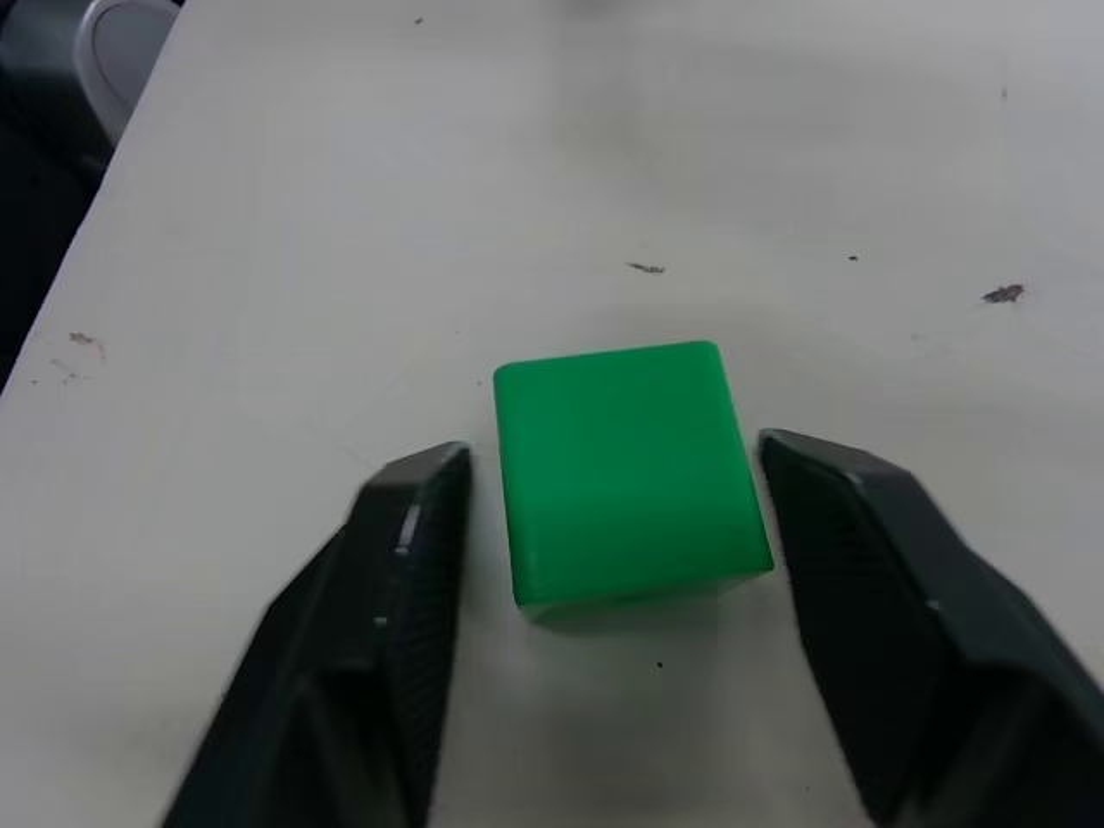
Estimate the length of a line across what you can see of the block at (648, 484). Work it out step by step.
True span ≈ 3.0 cm
Opposite edges: (505, 502), (750, 472)
Span in pixels = √((750 − 505)² + (502 − 472)²) = 247 px
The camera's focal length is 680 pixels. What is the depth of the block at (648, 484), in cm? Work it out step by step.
Distance from the camera = focal length × true span ÷ span in pixels = 680 × 3.0 ÷ 247 = 8.3 cm
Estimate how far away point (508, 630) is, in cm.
9.3
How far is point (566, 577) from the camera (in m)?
0.078
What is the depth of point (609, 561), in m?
0.079
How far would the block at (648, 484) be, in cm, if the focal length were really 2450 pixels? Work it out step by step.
Distance from the camera = focal length × true span ÷ span in pixels = 2450 × 3.0 ÷ 247 = 29.8 cm
